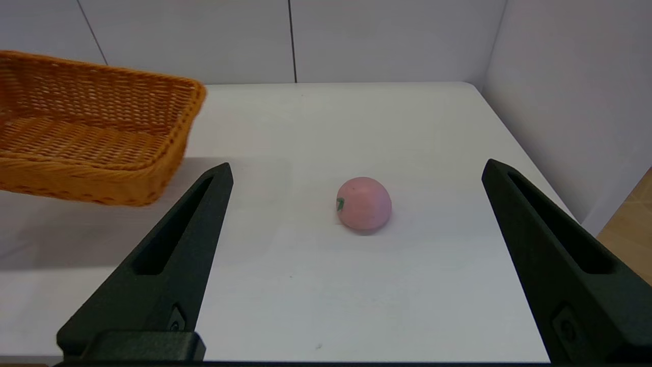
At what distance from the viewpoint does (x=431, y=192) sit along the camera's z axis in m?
0.46

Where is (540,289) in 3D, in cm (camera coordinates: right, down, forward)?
(6.7, 2.6, 8.6)

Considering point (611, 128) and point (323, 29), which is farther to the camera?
point (323, 29)

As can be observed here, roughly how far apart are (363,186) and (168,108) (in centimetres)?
28.4

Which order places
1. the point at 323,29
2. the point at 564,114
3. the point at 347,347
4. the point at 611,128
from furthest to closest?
the point at 323,29 > the point at 564,114 > the point at 611,128 > the point at 347,347

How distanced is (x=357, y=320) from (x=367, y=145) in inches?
12.10

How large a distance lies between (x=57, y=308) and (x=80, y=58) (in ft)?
1.95

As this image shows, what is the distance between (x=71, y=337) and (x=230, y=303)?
0.30m

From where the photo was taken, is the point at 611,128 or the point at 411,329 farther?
the point at 611,128

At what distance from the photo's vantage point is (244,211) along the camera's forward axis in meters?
0.44

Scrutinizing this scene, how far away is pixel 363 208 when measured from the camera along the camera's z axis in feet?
1.28

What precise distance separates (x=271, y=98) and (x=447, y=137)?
353mm

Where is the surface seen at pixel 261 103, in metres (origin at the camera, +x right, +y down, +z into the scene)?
(-0.071, -0.184, 0.667)

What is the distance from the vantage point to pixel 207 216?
10.1cm

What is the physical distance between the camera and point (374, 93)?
0.69 meters

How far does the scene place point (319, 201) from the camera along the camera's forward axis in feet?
1.49

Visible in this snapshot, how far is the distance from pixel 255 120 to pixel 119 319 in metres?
0.58

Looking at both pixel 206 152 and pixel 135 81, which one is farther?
pixel 206 152

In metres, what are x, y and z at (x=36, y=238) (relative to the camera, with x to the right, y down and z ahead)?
(-0.345, 0.058, 0.415)

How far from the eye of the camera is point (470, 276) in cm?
35.9

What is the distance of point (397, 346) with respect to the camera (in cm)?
30.8

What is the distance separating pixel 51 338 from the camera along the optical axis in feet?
1.04

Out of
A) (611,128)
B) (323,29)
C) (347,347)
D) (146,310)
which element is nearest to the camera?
(146,310)
